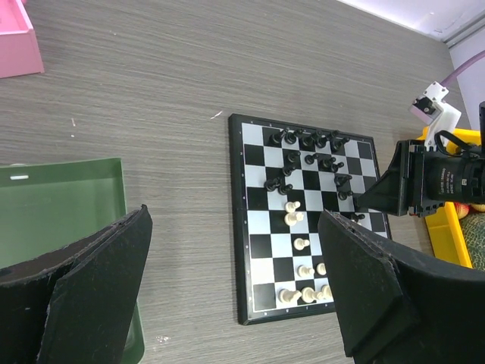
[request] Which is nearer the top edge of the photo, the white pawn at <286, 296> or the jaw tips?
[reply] The jaw tips are closer to the top edge than the white pawn at <286, 296>.
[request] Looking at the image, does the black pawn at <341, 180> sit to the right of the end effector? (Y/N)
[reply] Y
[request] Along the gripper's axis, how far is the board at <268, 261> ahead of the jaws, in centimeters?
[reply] Roughly 9.0 centimeters.
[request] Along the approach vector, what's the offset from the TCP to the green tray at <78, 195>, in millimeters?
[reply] The green tray at <78, 195> is 123 millimeters ahead.
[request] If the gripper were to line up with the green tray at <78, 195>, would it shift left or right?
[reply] Going by the photo, left.
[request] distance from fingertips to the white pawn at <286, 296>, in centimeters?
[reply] My estimate: 26.5 centimeters.
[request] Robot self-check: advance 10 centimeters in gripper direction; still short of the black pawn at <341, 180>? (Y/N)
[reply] Y
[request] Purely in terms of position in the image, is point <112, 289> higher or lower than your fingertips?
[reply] Point <112, 289> is lower in the image.
